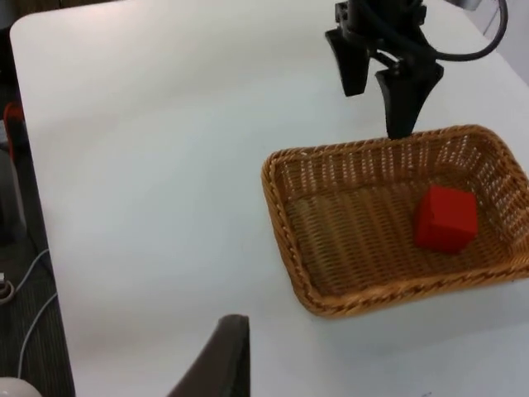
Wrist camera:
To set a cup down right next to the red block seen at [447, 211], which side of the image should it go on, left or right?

right

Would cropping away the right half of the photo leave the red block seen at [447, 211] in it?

no

